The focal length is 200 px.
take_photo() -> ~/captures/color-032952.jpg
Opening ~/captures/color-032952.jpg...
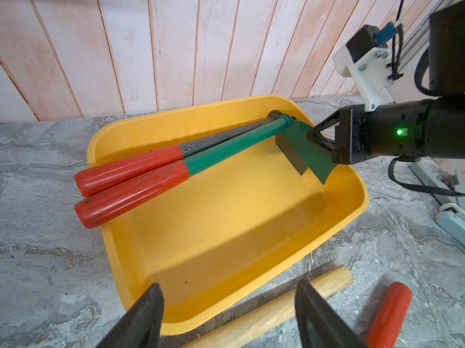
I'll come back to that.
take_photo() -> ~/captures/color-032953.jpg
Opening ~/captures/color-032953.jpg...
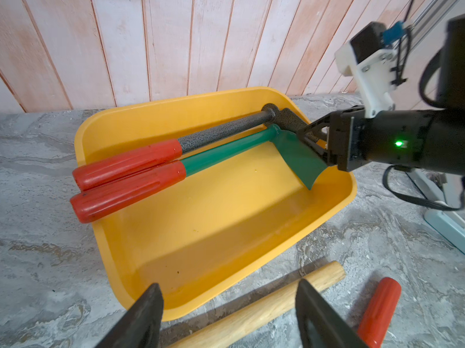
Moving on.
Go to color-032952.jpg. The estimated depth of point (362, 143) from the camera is 23.1 cm.
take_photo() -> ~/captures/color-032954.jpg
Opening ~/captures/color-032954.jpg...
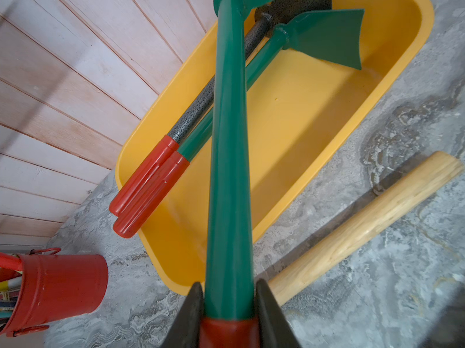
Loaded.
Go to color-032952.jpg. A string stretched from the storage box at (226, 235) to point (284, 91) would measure 39.7 cm.
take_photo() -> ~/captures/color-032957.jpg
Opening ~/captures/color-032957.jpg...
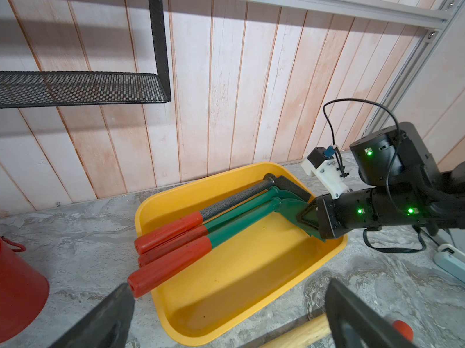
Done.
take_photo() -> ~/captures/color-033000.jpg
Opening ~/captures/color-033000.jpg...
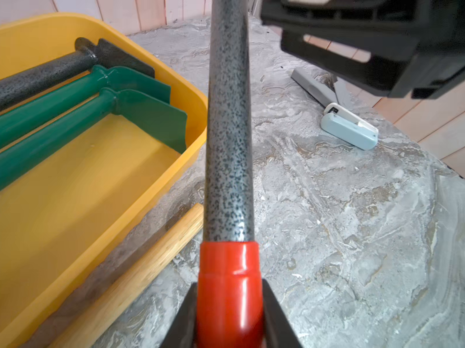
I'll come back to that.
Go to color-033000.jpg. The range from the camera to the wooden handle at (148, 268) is 18.2 cm.
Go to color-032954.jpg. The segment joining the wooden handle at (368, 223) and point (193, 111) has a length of 22.4 cm.
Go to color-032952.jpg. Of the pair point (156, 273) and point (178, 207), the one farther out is point (178, 207).
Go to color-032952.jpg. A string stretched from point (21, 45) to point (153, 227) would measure 28.9 cm.
